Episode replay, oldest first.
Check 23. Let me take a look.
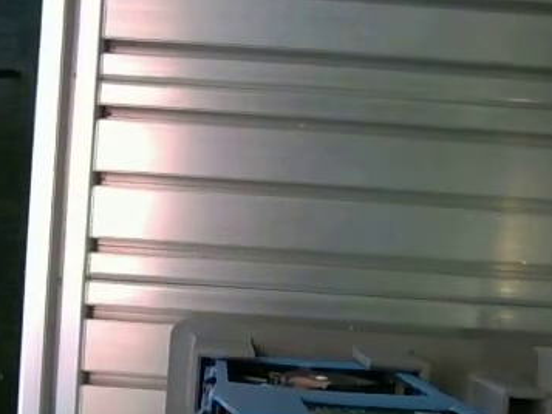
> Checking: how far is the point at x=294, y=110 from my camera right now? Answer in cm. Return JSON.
{"estimate_cm": 37.2}
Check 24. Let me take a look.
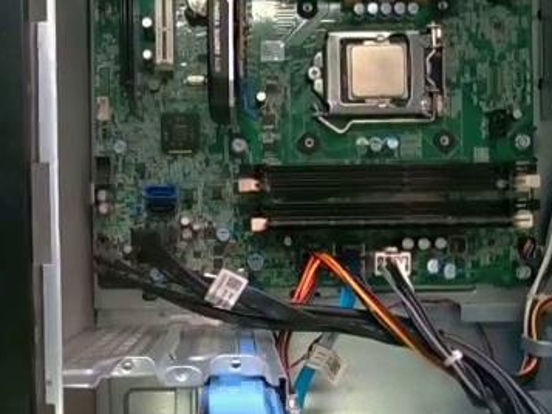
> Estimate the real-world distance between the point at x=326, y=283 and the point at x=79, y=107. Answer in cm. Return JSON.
{"estimate_cm": 16.0}
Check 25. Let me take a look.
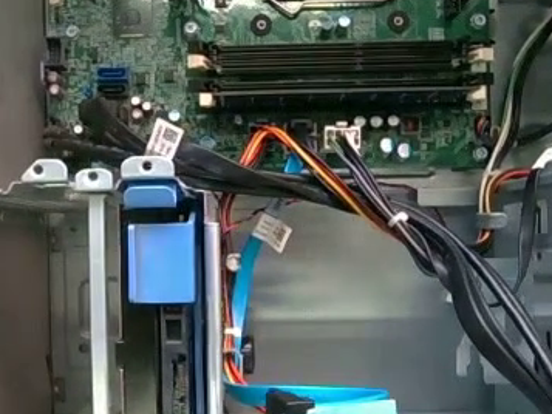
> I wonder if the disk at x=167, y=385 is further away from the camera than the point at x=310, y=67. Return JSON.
{"estimate": false}
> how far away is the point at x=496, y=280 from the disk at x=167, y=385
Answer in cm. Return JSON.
{"estimate_cm": 14.9}
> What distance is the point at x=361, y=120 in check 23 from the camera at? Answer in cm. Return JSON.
{"estimate_cm": 37.6}
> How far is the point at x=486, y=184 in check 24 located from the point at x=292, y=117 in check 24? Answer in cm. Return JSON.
{"estimate_cm": 11.1}
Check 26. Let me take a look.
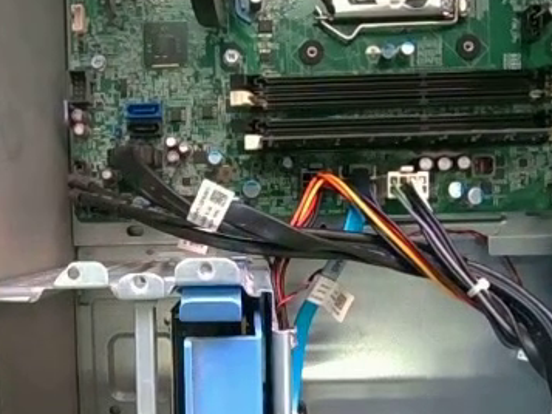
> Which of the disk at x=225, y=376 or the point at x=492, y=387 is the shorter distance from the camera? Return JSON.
{"estimate": "disk at x=225, y=376"}
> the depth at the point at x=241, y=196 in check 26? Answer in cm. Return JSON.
{"estimate_cm": 30.1}
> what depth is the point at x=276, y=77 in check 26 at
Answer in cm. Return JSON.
{"estimate_cm": 29.8}
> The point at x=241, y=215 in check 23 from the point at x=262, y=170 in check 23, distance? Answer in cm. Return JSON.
{"estimate_cm": 2.9}
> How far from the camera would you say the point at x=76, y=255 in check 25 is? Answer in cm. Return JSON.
{"estimate_cm": 34.5}
